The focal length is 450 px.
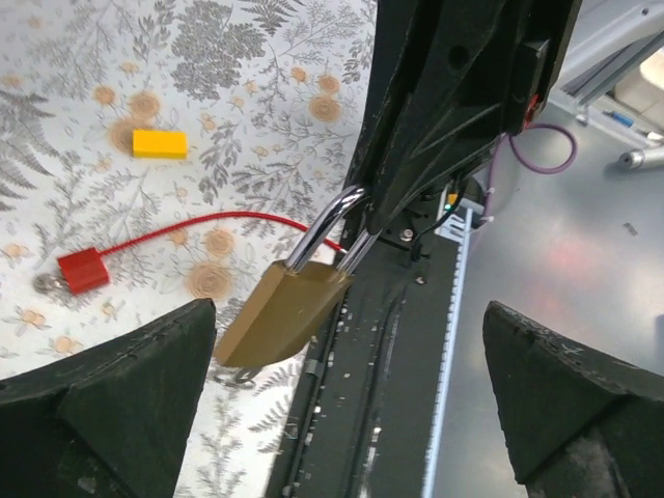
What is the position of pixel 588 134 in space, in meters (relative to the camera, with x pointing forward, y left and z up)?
(0.692, -0.410, 0.183)

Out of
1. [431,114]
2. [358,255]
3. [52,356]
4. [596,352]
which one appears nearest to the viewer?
[596,352]

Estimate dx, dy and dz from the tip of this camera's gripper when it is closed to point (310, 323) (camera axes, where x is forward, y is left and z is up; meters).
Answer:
(0.063, 0.014, -0.015)

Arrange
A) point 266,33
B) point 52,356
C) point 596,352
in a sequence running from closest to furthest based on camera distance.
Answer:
point 596,352
point 52,356
point 266,33

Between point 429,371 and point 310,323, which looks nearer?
point 310,323

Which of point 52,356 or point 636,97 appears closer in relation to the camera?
point 52,356

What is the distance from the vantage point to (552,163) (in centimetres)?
63.9

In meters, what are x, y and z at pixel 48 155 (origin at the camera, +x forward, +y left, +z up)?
(0.429, 0.266, 0.088)

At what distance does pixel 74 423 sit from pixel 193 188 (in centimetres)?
40.5

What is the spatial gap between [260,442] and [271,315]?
0.805 feet

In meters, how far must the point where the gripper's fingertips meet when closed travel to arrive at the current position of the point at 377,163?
0.07

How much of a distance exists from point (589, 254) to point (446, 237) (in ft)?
0.75

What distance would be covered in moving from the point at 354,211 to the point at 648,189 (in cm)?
70.2

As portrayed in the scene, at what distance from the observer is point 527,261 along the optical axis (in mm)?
553

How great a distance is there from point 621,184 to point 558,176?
5.07 inches

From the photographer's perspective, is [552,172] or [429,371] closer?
[429,371]

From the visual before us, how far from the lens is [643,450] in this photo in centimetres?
6.4

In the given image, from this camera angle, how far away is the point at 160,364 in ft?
0.36

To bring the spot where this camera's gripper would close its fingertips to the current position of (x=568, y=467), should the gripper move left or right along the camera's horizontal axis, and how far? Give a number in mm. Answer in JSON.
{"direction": "right", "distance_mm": 43}

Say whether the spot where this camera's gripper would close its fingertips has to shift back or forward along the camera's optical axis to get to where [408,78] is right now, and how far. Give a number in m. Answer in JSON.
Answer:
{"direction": "forward", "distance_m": 0.021}

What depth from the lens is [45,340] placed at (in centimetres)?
36.9

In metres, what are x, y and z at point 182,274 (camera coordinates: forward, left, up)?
(0.422, 0.140, -0.024)

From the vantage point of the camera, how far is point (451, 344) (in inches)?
18.65

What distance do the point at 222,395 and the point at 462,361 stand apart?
249 millimetres

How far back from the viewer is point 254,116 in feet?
1.69

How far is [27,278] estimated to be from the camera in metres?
0.38

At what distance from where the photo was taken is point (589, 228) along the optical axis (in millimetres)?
612
